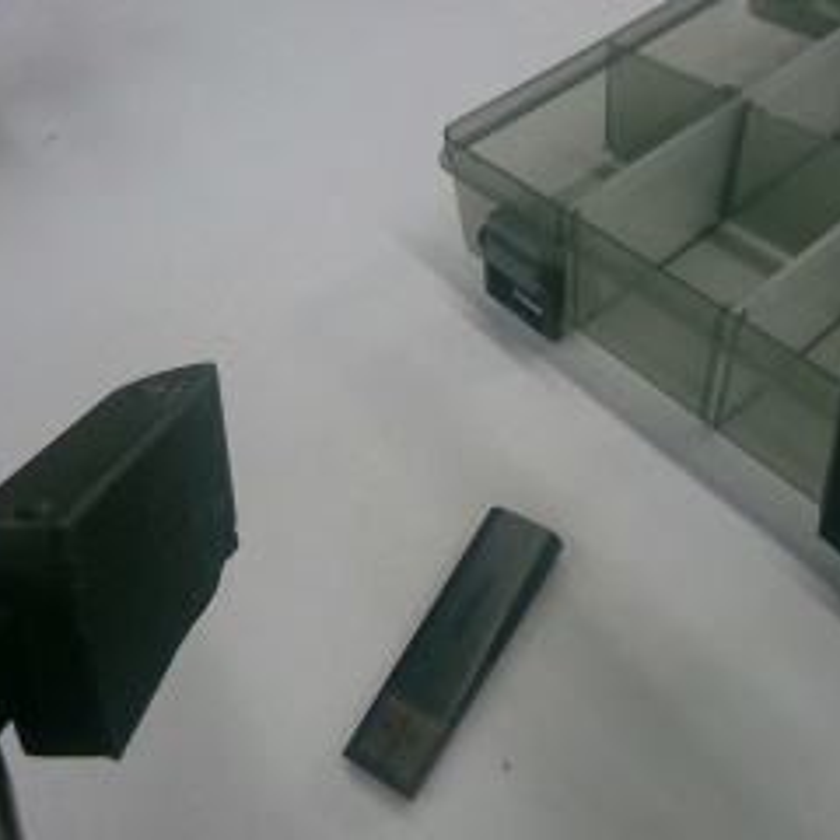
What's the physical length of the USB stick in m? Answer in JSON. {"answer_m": 0.059}
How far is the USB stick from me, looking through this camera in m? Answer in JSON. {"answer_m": 0.153}
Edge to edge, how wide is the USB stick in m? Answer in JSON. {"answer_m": 0.017}
